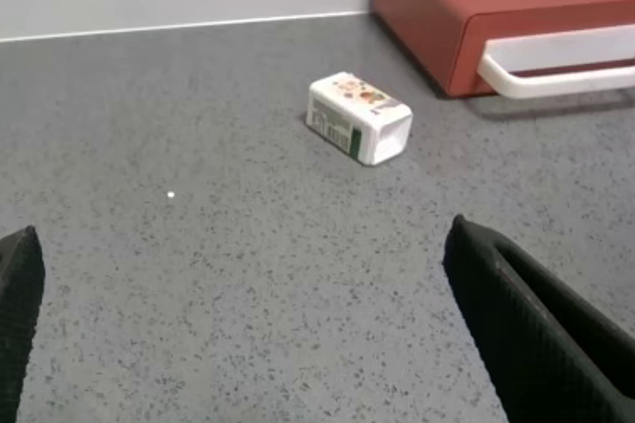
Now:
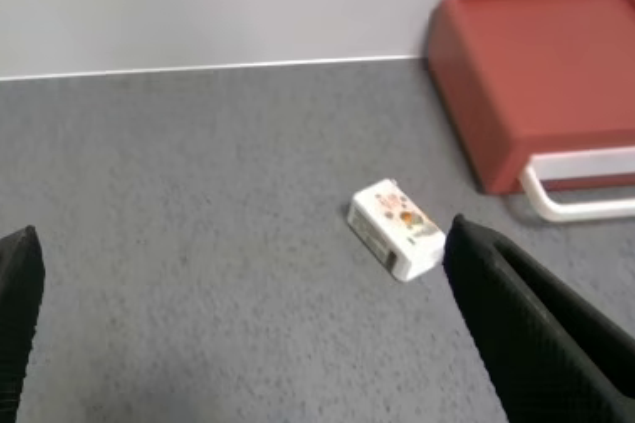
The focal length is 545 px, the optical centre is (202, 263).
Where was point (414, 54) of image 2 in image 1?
[361, 10]
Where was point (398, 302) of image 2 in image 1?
[368, 182]
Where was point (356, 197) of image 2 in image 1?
[313, 86]
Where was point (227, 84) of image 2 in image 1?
[180, 38]
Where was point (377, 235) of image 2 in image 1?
[338, 119]
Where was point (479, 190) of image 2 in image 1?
[440, 96]
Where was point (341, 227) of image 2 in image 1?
[301, 129]
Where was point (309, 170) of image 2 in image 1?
[265, 91]
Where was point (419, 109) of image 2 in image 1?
[371, 46]
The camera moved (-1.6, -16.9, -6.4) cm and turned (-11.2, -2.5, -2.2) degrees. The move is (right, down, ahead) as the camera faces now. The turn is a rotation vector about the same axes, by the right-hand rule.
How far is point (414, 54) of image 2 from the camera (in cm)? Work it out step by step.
Same point in image 1: (361, 10)
Lens distortion: small
Corrected for the turn = (361, 10) rotated by (11.2, 2.5, 2.2) degrees = (422, -132)
Parallax in y = -132 − 54 = -186 px
Pixels from centre = -132 − 263 = -395 px
Depth = (focal length × move down − pixels from centre × move ahead) ÷ parallax = (545 × (-16.9) − (-395) × (-6.4)) ÷ (-186) = (-9210.5 − 2528) ÷ (-186) = -11738.5 ÷ (-186) = 63.1 cm
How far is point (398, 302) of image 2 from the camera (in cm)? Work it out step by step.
Same point in image 1: (368, 182)
Lens distortion: small
Corrected for the turn = (368, 182) rotated by (11.2, 2.5, 2.2) degrees = (409, 74)
Parallax in y = 74 − 302 = -228 px
Pixels from centre = 74 − 263 = -189 px
Depth = (focal length × move down − pixels from centre × move ahead) ÷ parallax = (545 × (-16.9) − (-189) × (-6.4)) ÷ (-228) = (-9210.5 − 1209.6) ÷ (-228) = -10420.1 ÷ (-228) = 45.7 cm
